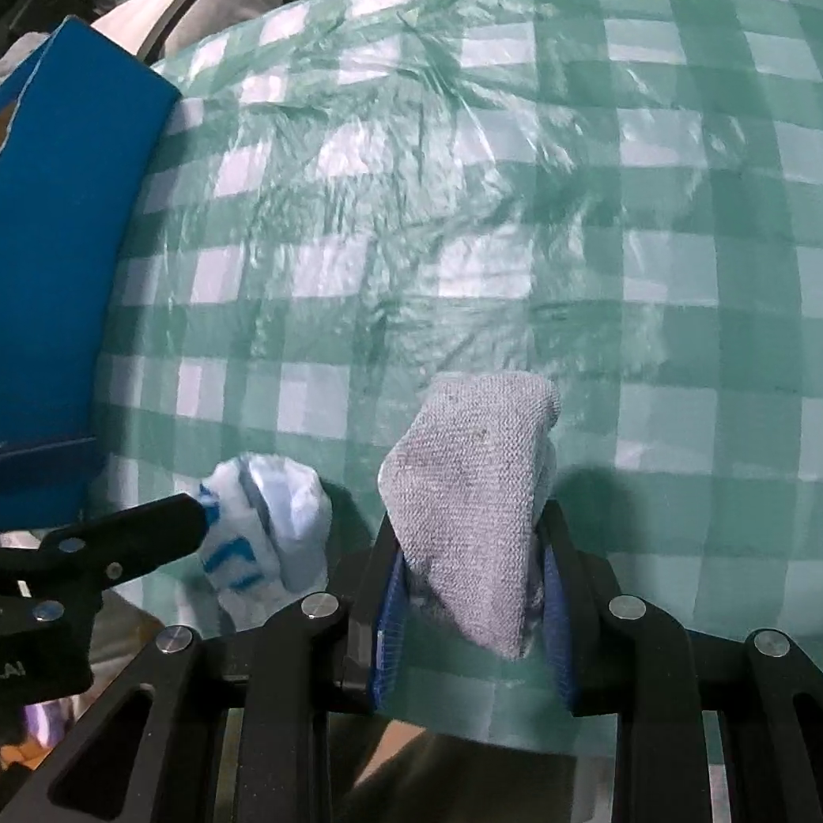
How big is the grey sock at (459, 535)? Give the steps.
True size ≈ 5.5 cm
Edge pixels: (451, 622), (476, 375)
Apparent size = √((476 − 451)² + (622 − 375)²) = 248 px
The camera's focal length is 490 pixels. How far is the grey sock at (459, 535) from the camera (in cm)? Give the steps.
Distance from the camera = focal length × true size ÷ apparent size = 490 × 5.5 ÷ 248 = 10.9 cm
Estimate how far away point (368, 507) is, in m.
0.19
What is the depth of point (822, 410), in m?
0.15
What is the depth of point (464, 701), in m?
0.17
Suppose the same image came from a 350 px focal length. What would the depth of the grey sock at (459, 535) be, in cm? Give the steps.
Distance from the camera = focal length × true size ÷ apparent size = 350 × 5.5 ÷ 248 = 7.8 cm
